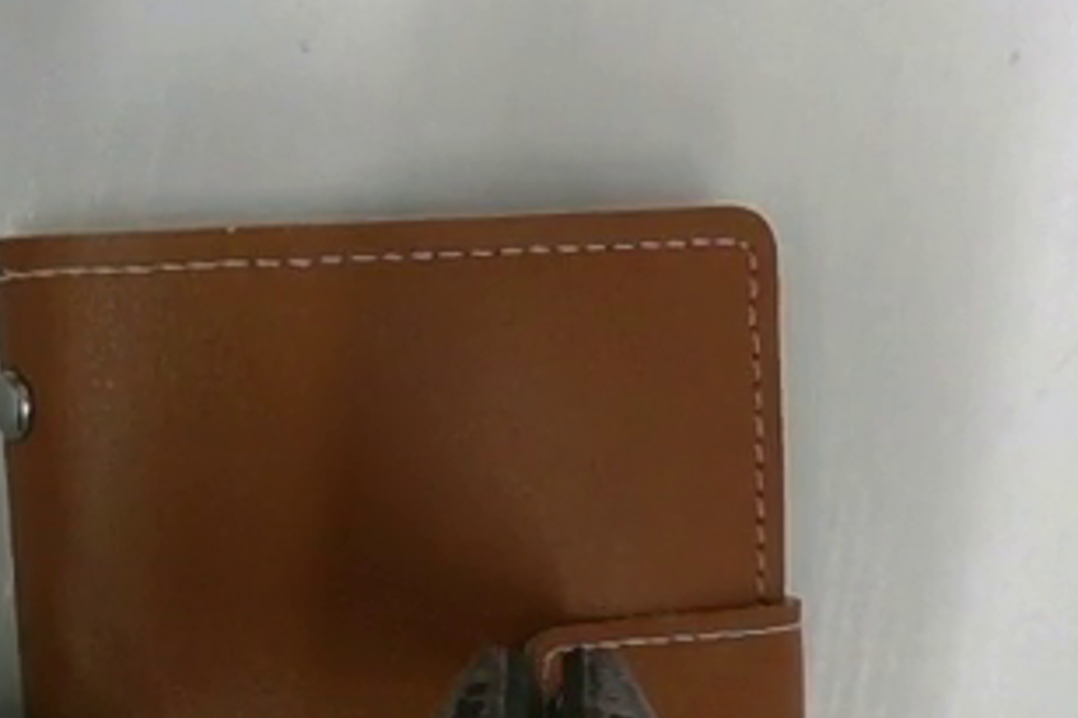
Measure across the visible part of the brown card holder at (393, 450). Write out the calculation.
Real size ≈ 7.9 cm
Edge pixels: (19, 593), (783, 543)
Size in pixels = sqrt((783 - 19)^2 + (593 - 543)^2) = 766 px
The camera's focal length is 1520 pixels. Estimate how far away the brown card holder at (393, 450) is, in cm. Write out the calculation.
Distance from the camera = focal length * real size / size in pixels = 1520 * 7.9 / 766 = 15.7 cm
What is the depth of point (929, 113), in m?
0.18
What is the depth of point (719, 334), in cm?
16.0
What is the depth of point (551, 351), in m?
0.15
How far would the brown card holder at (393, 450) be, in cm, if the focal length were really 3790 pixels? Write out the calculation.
Distance from the camera = focal length * real size / size in pixels = 3790 * 7.9 / 766 = 39.1 cm
